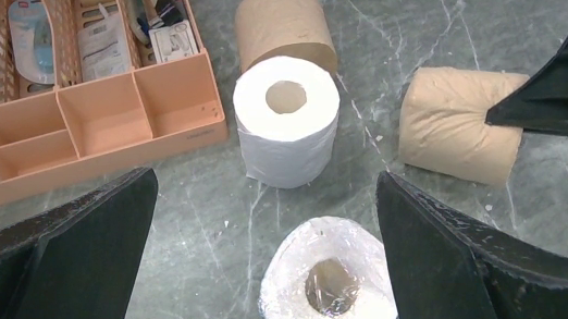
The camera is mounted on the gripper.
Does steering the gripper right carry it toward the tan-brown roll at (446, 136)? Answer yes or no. yes
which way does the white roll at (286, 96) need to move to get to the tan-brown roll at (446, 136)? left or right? right
